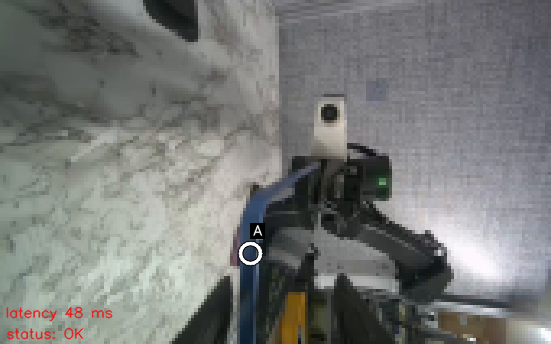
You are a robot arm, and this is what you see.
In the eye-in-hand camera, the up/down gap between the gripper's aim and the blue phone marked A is 0.036 metres up.
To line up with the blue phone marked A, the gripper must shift left.
